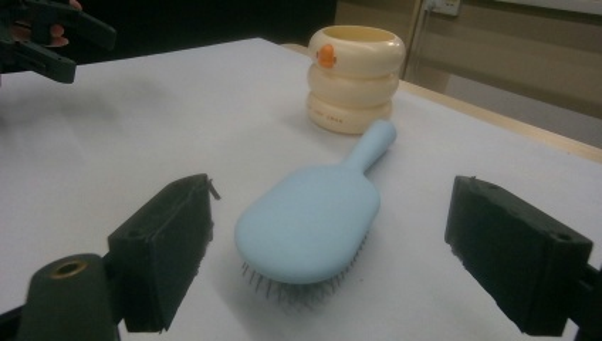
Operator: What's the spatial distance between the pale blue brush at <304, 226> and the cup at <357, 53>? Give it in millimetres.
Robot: They're about 190 mm apart.
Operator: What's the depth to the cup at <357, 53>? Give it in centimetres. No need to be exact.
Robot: Estimated at 30 cm.
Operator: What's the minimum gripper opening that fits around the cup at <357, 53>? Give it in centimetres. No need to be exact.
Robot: It's about 10 cm across.
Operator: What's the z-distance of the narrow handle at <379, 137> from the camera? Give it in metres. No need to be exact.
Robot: 0.30 m from the camera.
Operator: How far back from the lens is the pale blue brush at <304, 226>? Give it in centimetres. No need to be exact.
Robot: The depth is 19 cm.
